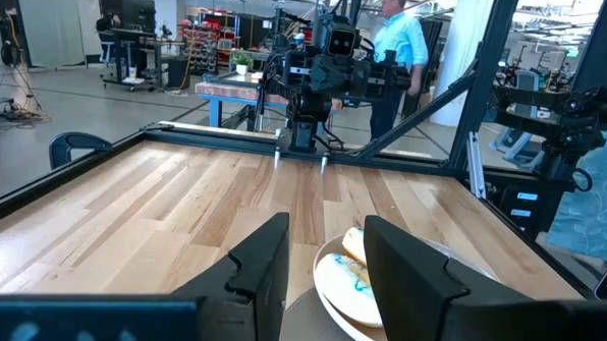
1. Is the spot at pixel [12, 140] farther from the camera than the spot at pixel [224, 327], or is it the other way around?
the spot at pixel [12, 140]
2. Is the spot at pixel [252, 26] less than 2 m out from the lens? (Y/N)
N
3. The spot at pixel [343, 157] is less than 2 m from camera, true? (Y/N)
Y
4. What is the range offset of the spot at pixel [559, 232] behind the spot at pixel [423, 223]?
1.067 m
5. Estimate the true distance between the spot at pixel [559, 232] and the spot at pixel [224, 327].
2.027 m
